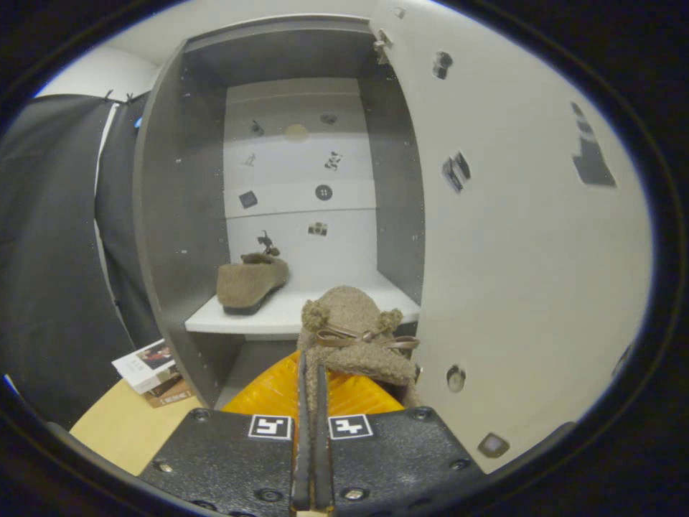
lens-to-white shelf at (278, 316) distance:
17.3 centimetres
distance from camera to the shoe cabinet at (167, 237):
13.6 centimetres
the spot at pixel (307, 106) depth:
24.7 centimetres
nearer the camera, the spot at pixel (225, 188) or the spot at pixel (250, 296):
the spot at pixel (250, 296)
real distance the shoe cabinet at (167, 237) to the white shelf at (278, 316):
11.4 centimetres
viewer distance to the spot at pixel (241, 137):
24.3 centimetres
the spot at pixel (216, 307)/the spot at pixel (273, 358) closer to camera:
the spot at pixel (216, 307)
